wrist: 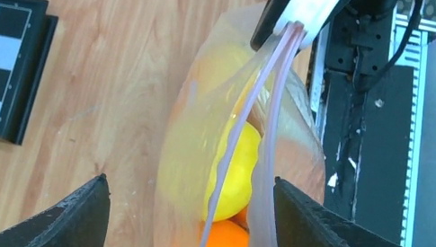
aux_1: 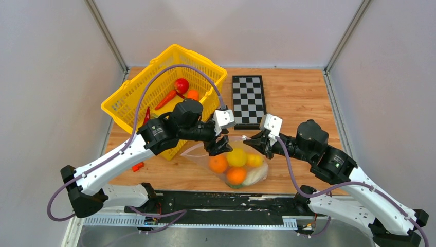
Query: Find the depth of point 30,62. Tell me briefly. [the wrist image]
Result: 15.9 inches or so.
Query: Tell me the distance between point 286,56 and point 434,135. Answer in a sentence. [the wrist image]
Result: That's roughly 15.6 inches.
